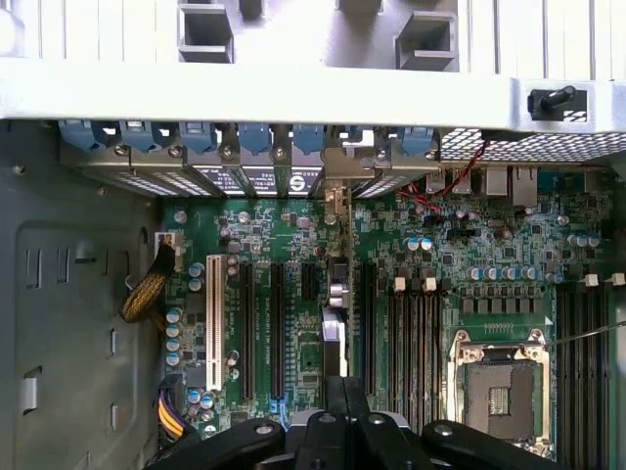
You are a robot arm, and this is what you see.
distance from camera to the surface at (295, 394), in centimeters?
26.2 centimeters
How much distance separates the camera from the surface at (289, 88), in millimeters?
110 millimeters
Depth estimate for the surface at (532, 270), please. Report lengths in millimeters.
268 millimeters
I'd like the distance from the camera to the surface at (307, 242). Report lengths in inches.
10.4 inches
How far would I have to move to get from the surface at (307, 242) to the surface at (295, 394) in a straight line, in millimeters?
104 millimeters
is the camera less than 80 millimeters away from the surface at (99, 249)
Nope
